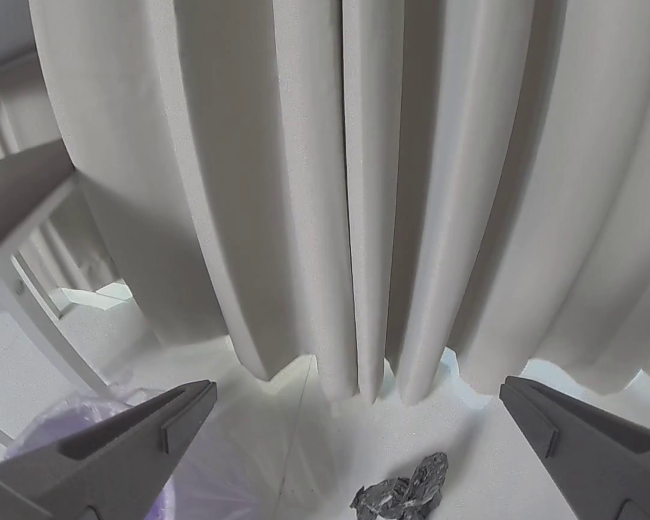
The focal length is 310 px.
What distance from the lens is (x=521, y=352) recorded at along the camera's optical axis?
0.418m

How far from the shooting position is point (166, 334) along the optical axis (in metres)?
0.585

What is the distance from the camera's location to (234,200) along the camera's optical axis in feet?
1.107

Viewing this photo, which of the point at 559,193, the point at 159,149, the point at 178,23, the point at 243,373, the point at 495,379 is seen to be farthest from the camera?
the point at 243,373

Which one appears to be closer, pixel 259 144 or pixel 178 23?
pixel 178 23

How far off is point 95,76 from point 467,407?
750mm

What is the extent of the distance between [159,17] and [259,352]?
0.457 m

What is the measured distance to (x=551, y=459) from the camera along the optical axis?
0.064 metres

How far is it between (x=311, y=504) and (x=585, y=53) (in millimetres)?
642

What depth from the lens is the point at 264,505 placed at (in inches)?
15.97

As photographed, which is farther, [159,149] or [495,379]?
[495,379]

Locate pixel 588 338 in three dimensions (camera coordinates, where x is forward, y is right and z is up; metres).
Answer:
(0.408, 0.437, -0.141)

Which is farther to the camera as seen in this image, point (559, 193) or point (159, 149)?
point (159, 149)

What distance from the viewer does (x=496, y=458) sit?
0.420m

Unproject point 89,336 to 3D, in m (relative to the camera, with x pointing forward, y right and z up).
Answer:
(0.665, -0.583, -0.196)

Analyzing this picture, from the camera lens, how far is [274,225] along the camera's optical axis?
1.305 ft

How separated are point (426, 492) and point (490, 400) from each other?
0.975 ft

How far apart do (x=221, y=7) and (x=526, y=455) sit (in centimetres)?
72.8

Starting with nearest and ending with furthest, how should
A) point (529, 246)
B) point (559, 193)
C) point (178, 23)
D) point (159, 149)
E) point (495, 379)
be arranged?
point (178, 23) < point (559, 193) < point (529, 246) < point (159, 149) < point (495, 379)

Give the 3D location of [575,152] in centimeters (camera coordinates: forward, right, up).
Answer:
(23.5, 24.4, 10.2)

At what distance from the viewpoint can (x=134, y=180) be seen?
38.8cm

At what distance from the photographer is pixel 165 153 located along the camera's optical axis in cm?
38.2

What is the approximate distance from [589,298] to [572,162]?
252mm
